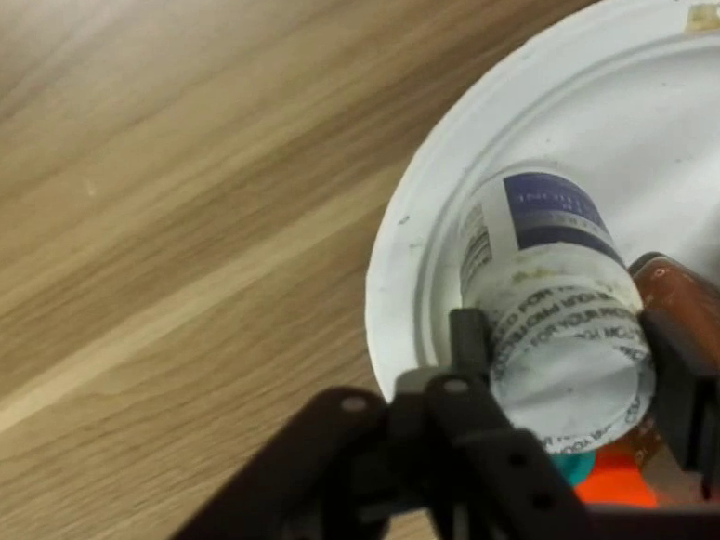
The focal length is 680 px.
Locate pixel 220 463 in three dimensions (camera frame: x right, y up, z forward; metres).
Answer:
(-0.057, -0.080, 0.293)

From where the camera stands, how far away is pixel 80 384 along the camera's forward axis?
27.3 centimetres

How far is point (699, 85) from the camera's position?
0.199m

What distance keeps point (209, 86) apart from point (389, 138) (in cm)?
5.6

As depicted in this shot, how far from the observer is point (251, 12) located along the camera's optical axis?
0.200 m

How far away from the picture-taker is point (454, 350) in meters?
0.144

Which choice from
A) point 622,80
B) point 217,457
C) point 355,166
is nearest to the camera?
point 622,80

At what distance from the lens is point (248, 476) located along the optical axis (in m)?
0.103

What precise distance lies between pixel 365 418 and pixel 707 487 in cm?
6.8

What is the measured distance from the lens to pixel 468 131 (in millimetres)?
192

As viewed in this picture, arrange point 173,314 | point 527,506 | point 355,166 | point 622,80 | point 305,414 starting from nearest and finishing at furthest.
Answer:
point 527,506
point 305,414
point 622,80
point 355,166
point 173,314

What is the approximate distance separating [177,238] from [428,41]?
10.6cm

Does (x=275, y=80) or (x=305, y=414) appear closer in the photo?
(x=305, y=414)

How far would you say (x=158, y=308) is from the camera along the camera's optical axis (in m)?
0.254

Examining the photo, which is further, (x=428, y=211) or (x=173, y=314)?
(x=173, y=314)

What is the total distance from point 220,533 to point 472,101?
0.136m

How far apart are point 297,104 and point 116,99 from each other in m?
0.054

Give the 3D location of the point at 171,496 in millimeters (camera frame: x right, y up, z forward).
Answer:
(-79, -97, 303)

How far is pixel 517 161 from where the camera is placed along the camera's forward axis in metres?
0.211

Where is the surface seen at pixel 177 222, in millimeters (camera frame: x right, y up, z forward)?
(-60, 16, 236)

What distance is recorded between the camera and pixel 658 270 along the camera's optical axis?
0.225 m

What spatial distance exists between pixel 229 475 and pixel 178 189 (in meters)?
0.131

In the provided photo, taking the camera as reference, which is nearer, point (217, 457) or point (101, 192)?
point (101, 192)
